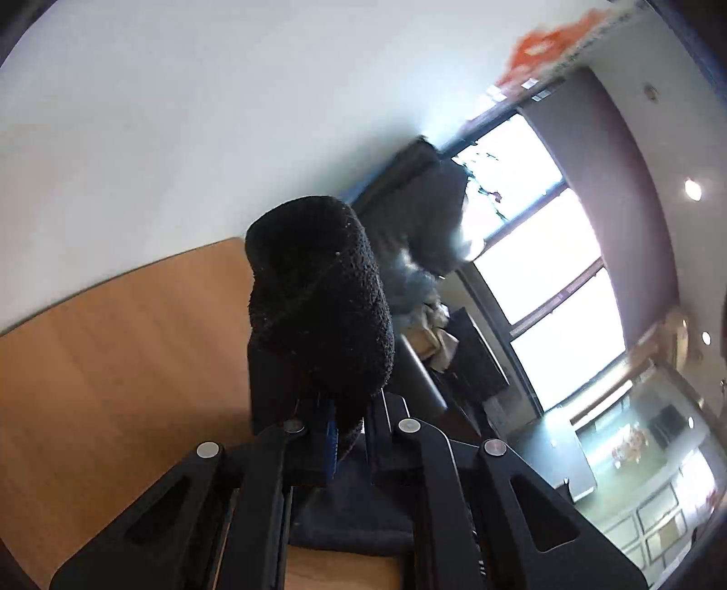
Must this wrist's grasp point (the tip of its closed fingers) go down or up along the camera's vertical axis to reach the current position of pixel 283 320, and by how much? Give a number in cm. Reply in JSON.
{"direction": "up", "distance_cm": 2.9}

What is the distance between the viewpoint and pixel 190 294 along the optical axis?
26.7 centimetres

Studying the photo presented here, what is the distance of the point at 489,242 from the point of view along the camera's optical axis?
1.749 metres

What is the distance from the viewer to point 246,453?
2.64 inches

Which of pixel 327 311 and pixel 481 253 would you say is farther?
pixel 481 253

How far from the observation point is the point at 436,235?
0.822 m

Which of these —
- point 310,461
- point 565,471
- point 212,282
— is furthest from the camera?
point 565,471

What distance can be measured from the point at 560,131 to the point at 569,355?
1.778m

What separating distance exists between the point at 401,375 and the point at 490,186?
1394 millimetres

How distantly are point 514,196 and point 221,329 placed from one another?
1986 mm

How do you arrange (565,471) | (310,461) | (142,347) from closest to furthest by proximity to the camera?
(310,461), (142,347), (565,471)

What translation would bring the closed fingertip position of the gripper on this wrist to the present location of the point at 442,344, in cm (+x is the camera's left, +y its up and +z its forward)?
(-47.9, -19.4, 131.6)

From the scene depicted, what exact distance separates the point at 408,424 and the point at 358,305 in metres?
0.038

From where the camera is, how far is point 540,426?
1.975 meters

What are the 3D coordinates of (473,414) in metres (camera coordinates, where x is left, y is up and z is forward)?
(-0.796, -0.751, 1.647)

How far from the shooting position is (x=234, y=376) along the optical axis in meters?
0.257

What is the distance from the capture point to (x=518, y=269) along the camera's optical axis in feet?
5.772

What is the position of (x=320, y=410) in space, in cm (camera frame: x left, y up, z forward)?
(1.0, -3.5, 8.4)

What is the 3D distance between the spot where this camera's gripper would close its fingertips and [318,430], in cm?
5.6

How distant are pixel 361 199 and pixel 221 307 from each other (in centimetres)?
58.4

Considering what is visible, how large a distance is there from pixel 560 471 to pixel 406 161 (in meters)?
2.378

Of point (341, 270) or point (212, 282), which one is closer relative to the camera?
point (341, 270)

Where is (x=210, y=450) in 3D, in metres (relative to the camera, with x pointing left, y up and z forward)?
(0.039, -0.040, 0.062)

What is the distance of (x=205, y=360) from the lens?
0.240m

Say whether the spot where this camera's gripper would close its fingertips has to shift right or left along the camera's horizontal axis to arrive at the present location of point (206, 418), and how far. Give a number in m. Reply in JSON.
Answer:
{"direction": "left", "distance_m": 0.124}

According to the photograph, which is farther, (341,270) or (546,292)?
(546,292)

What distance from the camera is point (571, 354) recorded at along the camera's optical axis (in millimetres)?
1862
